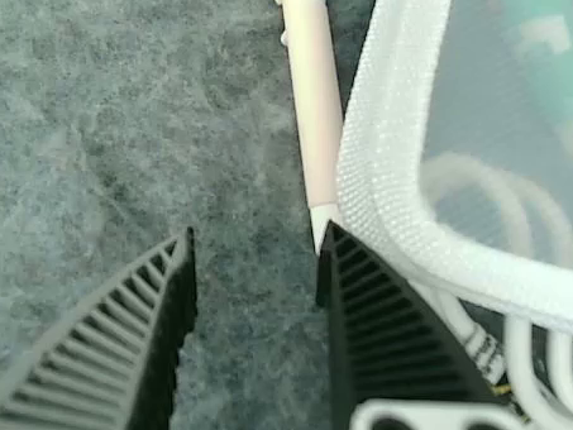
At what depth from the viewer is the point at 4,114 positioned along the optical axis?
0.550ft

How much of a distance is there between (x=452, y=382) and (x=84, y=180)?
4.76 inches

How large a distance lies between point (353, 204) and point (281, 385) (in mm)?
56

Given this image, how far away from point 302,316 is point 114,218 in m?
0.06

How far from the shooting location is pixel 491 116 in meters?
0.18

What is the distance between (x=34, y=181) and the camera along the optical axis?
0.17 m

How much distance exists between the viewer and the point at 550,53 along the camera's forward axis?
7.08 inches

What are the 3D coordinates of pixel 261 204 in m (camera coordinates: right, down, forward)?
(-0.008, -0.003, 0.169)

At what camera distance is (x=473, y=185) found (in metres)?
0.17

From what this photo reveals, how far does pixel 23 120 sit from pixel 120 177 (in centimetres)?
3.5

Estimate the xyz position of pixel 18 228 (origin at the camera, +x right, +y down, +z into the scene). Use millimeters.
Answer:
(-78, 4, 163)

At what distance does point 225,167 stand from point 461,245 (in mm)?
72

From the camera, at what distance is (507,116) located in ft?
0.58

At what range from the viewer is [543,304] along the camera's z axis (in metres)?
0.13

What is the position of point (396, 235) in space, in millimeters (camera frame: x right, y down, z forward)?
(25, 5, 134)

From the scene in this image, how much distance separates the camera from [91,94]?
0.559 ft

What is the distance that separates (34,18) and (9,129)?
0.04 meters

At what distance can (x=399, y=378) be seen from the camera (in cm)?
8.9
